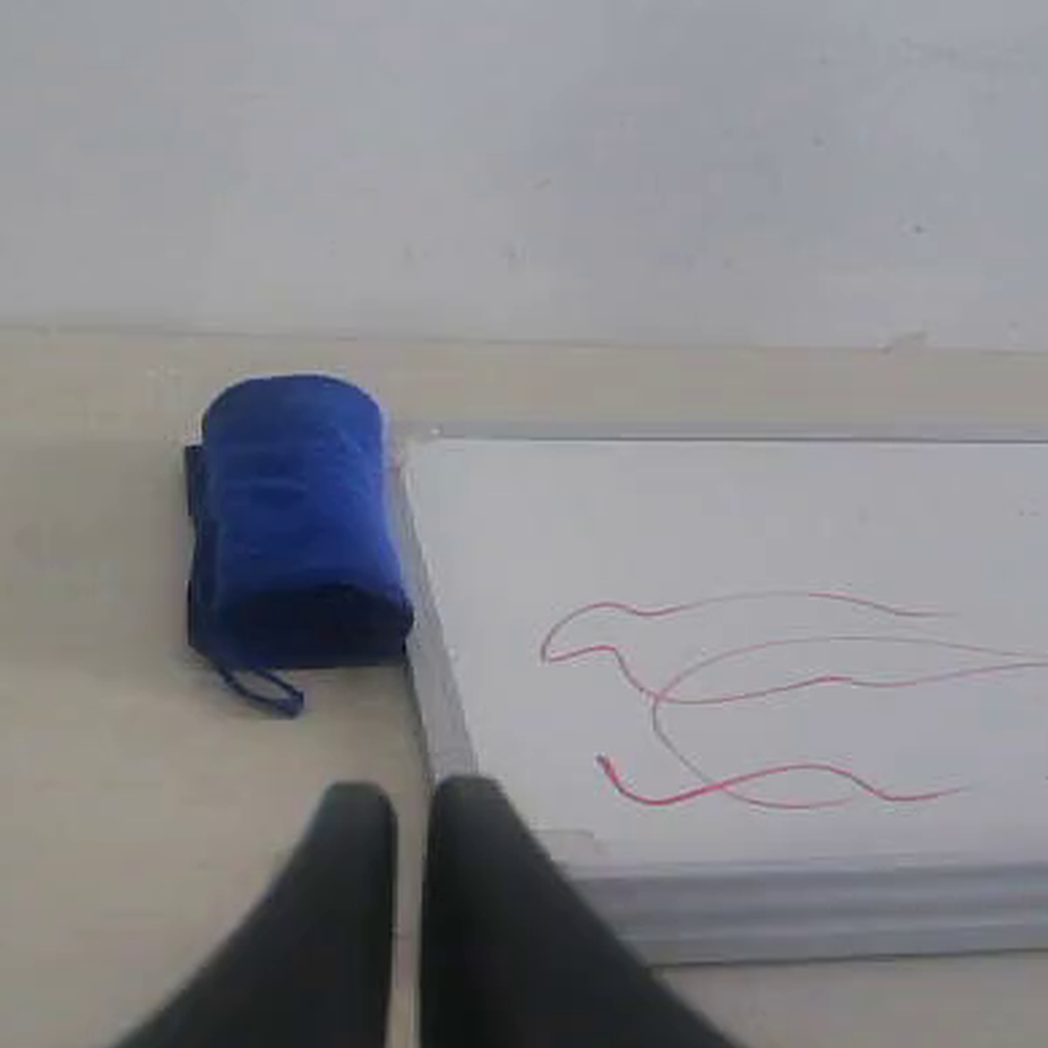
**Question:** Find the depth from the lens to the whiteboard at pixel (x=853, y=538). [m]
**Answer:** Approx. 0.539 m

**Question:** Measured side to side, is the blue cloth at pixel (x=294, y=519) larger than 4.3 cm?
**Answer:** Yes

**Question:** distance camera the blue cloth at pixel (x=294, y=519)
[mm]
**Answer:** Approx. 448 mm

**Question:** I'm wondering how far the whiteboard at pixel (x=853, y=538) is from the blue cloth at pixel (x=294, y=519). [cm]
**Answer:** Approx. 23.7 cm

